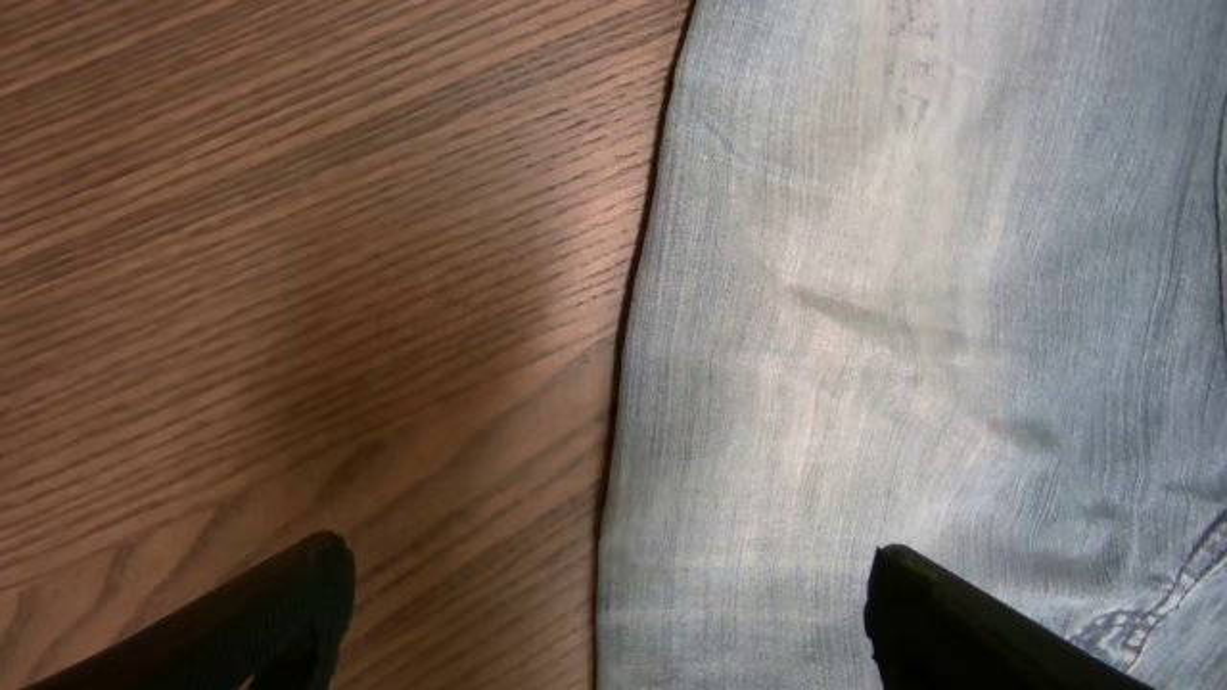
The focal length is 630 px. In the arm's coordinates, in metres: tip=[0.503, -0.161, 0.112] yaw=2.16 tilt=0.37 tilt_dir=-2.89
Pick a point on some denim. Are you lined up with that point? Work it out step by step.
Denim: at (926, 353)
Spot straight below the gripper: (567, 410)
Error right in the image ~ 0.131 m
Error up in the image ~ 0.020 m
Image right, in the arm's axes = (cos(yaw), sin(yaw)) = (cos(2.16), sin(2.16)) = (-0.556, 0.831)
Image up, in the arm's axes = (-sin(yaw), cos(yaw)) = (-0.831, -0.556)
Move = error right * image right + error up * image up = 0.131 * (-0.556, 0.831) + 0.020 * (-0.831, -0.556) = (-0.089, 0.098) m
Target = tip + move = (0.503, -0.161) + (-0.089, 0.098) = (0.414, -0.063) m
Length of the move = sqrt((-0.089)**2 + 0.098**2) = 0.132 m
Lined up (within 0.02 m)? 0.132 >= 0.02, so no
